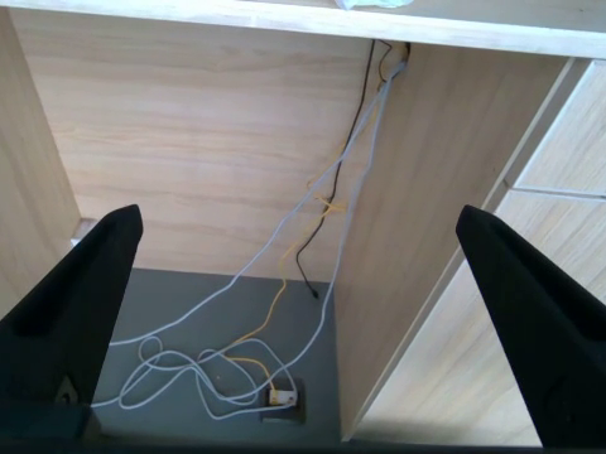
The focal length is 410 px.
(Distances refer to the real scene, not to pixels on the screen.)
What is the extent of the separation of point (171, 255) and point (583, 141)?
1.012 m

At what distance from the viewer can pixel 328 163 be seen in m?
0.963

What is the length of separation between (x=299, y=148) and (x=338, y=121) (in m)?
0.103

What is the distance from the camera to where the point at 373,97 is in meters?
0.839

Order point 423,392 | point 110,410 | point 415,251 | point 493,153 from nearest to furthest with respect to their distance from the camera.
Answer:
point 493,153 → point 415,251 → point 423,392 → point 110,410

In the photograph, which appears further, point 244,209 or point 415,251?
point 244,209

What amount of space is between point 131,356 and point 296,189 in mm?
586

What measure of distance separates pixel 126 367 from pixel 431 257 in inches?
31.89

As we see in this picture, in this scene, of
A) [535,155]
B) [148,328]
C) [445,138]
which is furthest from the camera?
[148,328]

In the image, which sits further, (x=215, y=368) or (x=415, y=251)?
(x=215, y=368)

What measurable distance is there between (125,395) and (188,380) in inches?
5.92

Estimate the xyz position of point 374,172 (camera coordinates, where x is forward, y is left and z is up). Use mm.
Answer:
(881, -143, 109)

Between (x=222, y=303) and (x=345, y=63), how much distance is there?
2.273ft

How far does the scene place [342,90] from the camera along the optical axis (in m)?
0.844

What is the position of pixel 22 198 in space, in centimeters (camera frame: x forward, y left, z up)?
(81.2, 55.9, 5.6)

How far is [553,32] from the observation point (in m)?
0.314

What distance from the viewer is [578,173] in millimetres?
406

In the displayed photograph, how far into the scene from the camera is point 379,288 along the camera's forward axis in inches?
31.31

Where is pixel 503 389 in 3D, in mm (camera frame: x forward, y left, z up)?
(724, -328, -268)

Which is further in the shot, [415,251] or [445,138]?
[415,251]

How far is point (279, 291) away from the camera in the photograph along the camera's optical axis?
1.203 meters

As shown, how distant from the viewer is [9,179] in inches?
30.46

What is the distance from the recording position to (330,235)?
111.1cm
